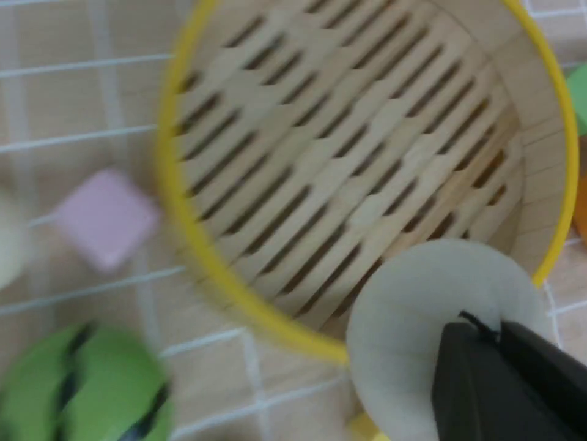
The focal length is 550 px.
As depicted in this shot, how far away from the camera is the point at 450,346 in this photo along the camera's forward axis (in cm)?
10.9

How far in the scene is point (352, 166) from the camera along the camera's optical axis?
0.313 metres

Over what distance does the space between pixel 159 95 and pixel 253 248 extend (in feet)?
0.349

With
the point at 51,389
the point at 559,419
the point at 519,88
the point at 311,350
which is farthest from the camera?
the point at 519,88

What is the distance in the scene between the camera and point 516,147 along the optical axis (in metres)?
0.337

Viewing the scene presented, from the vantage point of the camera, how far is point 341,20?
328 mm

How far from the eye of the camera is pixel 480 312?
114 millimetres

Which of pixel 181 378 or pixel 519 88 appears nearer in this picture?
pixel 181 378

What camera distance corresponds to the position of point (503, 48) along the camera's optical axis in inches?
13.26

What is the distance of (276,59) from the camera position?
0.311 metres

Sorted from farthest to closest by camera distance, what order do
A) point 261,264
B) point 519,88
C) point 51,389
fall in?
point 519,88 → point 261,264 → point 51,389

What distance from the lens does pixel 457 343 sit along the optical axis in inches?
4.18

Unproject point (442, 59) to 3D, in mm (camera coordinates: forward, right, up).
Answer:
(343, 90, 98)

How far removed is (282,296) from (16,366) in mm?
127

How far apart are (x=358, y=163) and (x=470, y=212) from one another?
73 millimetres

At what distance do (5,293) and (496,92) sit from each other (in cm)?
29.9

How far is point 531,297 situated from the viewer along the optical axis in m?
0.116

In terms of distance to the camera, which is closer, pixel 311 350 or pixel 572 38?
pixel 311 350

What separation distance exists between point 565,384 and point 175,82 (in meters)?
0.213

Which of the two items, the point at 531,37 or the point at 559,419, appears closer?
the point at 559,419

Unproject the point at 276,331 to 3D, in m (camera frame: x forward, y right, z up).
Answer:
(0.248, -0.008, -0.050)

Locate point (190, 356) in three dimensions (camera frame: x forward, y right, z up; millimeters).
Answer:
(291, -55, -72)

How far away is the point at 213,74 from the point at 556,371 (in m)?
0.237
